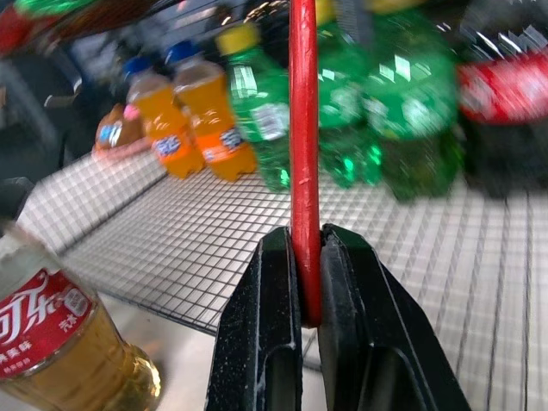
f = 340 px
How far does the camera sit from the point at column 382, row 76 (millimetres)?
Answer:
231 millimetres
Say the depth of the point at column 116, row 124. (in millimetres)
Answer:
627 millimetres
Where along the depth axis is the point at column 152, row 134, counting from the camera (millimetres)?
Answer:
443 millimetres
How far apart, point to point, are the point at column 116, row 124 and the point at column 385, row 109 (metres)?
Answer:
0.544 metres
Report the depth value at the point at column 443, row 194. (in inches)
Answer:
10.6 inches
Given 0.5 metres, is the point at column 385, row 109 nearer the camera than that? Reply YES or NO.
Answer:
YES
